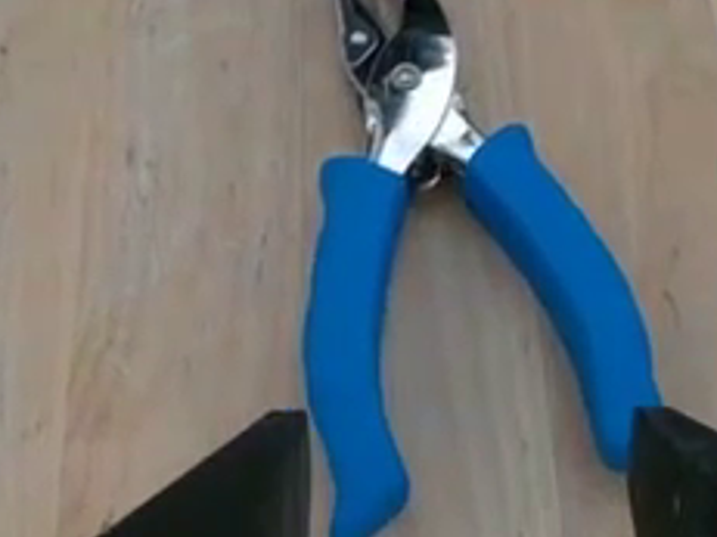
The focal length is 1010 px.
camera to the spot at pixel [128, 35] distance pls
Measured from the camera, the spot at pixel [128, 35] is 23.5 centimeters away.
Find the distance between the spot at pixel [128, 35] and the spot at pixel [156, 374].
Measured point to point, the spot at pixel [128, 35] and the spot at pixel [156, 374] are 8.5 centimeters apart.
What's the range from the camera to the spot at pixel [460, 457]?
The camera is separated from the spot at pixel [460, 457] by 18.7 centimeters.
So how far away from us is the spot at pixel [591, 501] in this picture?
The spot at pixel [591, 501] is at a depth of 18.2 centimeters.
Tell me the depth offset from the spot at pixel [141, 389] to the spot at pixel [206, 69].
Compared with the spot at pixel [141, 389], the spot at pixel [206, 69] is farther from the lens by 3.1 centimeters.
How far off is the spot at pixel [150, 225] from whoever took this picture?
From where the picture was taken, the spot at pixel [150, 225] is about 21.3 centimeters away.
